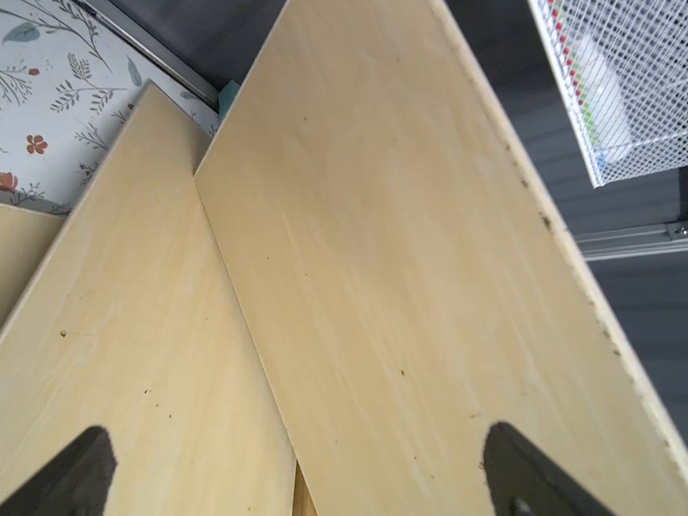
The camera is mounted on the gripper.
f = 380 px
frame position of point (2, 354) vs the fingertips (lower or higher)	higher
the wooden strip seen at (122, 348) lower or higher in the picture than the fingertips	higher
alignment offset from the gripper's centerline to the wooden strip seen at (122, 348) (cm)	13.0 left, then 12.0 down
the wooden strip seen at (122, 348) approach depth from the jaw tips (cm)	15.7
